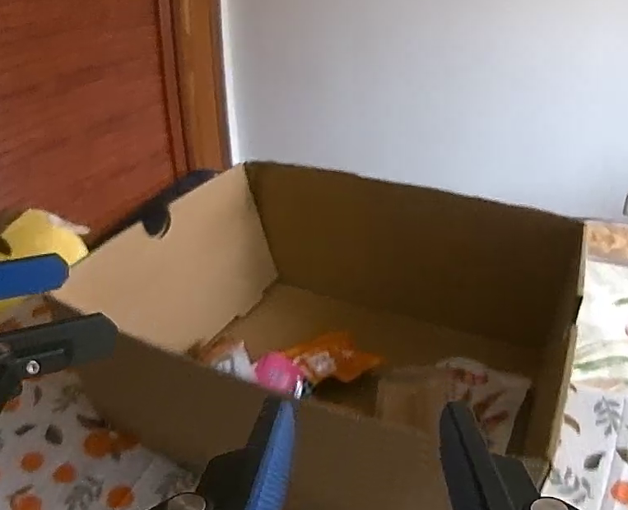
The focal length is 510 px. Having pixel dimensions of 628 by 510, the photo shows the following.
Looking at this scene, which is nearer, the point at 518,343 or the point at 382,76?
the point at 518,343

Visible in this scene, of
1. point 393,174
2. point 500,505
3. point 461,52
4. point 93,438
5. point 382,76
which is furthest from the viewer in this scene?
point 393,174

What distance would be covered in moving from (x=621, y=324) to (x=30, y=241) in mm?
1009

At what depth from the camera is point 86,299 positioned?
321mm

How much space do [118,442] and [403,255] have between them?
272 millimetres

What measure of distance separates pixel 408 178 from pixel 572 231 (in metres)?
1.81

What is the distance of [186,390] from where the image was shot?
0.25 metres

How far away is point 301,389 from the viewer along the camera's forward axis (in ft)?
1.10

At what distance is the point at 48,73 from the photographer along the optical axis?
0.86 meters

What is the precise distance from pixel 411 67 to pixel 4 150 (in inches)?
60.34

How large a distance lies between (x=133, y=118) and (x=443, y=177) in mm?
1329

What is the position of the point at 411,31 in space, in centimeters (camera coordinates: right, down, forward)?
(35.8, -87.0, 180.6)

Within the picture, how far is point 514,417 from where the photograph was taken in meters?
0.32

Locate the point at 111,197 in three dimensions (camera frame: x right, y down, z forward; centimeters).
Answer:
(-46.1, -13.2, 108.6)

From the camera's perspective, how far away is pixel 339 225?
1.444 feet

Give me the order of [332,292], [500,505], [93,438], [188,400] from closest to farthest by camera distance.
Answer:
[500,505], [188,400], [93,438], [332,292]

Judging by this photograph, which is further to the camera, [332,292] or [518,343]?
[332,292]

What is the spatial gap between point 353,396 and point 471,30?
1732 mm

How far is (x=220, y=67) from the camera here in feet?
7.08

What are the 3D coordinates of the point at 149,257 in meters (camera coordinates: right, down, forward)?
(-0.125, 0.001, 0.370)

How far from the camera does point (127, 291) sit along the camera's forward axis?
35.3cm

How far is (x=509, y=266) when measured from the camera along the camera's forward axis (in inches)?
14.67

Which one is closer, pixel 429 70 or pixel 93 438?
pixel 93 438
